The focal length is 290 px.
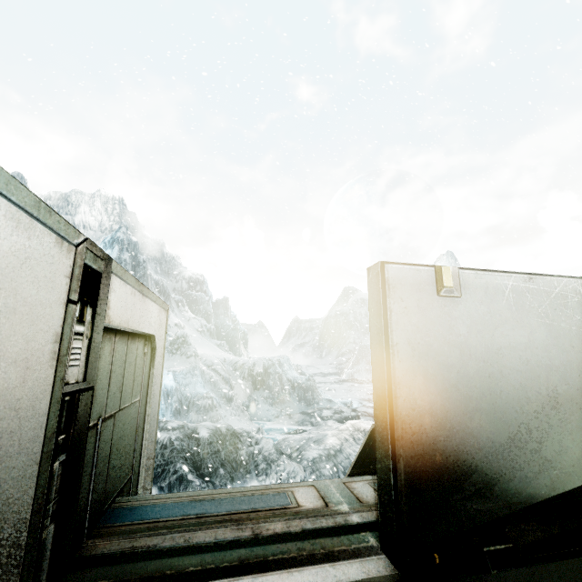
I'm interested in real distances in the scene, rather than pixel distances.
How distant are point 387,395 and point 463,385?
0.41 metres

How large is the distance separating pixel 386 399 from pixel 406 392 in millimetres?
102

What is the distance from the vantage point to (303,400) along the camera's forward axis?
2800 centimetres

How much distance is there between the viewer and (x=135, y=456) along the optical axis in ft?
6.87

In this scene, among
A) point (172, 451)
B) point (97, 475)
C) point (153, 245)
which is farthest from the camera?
point (153, 245)

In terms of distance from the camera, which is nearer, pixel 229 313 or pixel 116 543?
pixel 116 543

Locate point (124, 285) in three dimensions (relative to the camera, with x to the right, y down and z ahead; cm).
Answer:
(-93, -3, 162)

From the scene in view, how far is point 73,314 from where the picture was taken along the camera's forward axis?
110 cm

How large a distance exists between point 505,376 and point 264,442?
1352 centimetres

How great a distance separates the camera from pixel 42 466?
959 mm

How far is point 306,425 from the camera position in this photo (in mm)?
22844

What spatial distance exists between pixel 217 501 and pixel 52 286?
5.01ft

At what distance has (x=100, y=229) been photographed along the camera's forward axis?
38.9 m

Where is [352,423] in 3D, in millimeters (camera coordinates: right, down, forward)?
(3688, 7950, 17484)

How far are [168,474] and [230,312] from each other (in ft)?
131

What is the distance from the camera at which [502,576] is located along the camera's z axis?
49.9 inches

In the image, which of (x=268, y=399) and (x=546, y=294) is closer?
(x=546, y=294)

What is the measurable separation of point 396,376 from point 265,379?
28506 mm

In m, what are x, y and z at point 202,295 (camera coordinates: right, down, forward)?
(-13.87, 0.64, 45.53)

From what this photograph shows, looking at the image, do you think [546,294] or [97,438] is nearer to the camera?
[97,438]

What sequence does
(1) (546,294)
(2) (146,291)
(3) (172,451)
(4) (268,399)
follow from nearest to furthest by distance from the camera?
(1) (546,294) → (2) (146,291) → (3) (172,451) → (4) (268,399)

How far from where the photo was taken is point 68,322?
1072 mm

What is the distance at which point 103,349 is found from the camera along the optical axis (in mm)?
1454
